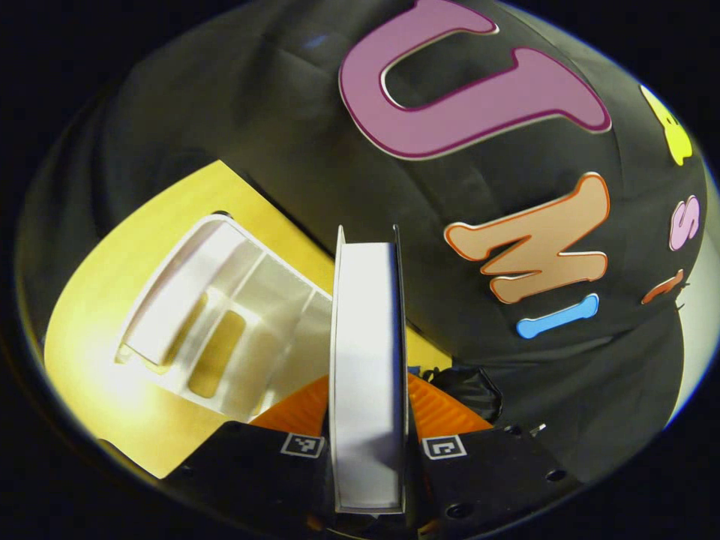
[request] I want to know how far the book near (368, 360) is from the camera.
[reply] 4.2 inches.
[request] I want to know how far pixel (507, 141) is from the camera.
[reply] 9.6 inches.
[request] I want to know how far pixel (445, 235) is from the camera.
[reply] 15.5 inches.
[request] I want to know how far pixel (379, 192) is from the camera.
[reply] 14.5 inches.
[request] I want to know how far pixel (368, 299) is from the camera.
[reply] 4.9 inches.
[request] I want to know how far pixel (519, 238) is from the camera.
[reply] 13.8 inches.
